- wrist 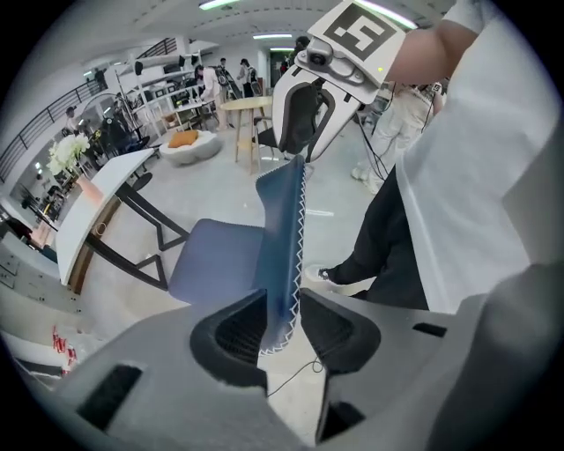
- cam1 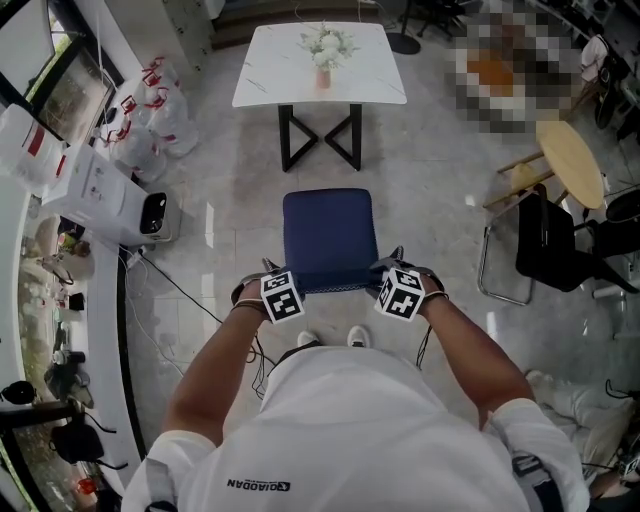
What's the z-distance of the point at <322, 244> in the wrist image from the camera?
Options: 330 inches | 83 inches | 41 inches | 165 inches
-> 41 inches
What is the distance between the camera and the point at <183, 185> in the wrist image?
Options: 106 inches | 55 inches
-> 55 inches
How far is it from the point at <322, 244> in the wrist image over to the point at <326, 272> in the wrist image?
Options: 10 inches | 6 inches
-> 10 inches
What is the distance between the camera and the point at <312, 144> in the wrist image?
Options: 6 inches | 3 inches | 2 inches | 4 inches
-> 6 inches
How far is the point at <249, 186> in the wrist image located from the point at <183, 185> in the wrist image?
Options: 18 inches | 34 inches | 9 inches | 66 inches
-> 34 inches
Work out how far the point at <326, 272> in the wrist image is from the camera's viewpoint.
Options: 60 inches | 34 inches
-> 34 inches
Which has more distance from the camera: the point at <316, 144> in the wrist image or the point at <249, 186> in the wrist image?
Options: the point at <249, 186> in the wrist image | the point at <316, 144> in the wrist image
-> the point at <249, 186> in the wrist image
